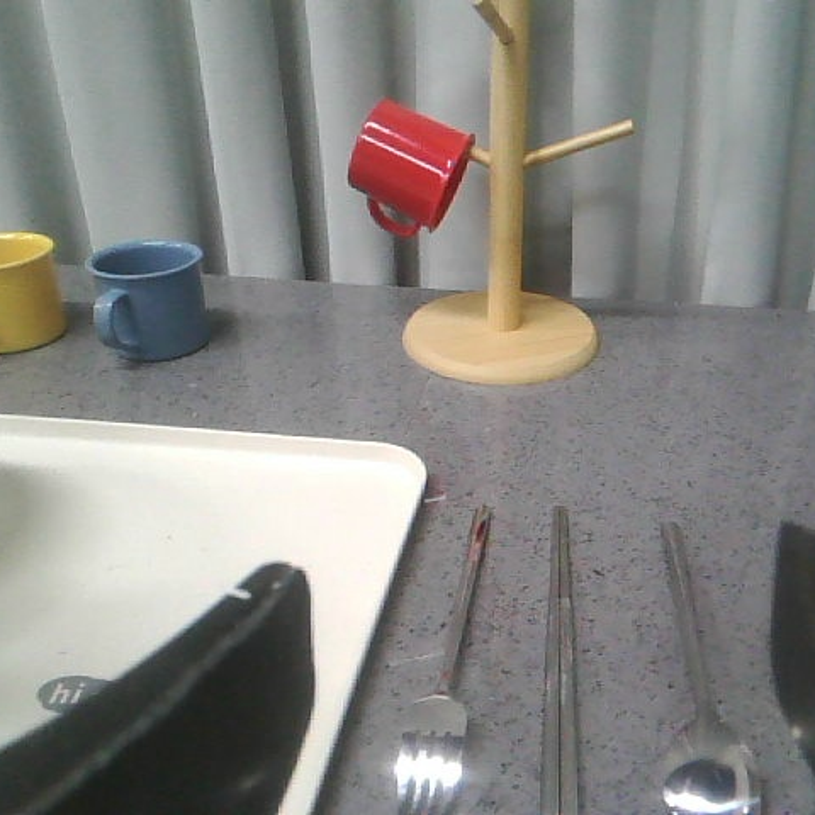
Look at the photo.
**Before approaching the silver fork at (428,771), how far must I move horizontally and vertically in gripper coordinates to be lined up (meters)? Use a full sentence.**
To line the gripper up with the silver fork at (428,771) in its own frame, it should move 0.042 m to the left and 0.170 m down.

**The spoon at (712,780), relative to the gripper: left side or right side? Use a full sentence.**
For alignment with the spoon at (712,780), the direction of travel is right.

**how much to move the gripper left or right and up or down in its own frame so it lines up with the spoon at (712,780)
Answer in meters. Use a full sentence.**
The sideways and vertical offset from the gripper's axis to the spoon at (712,780) is 0.063 m to the right and 0.176 m down.

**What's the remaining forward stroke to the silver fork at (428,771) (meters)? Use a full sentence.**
The gripper's remaining advance to be level with the silver fork at (428,771) is 0.142 m.

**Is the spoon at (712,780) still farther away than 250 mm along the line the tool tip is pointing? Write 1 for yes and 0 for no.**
0

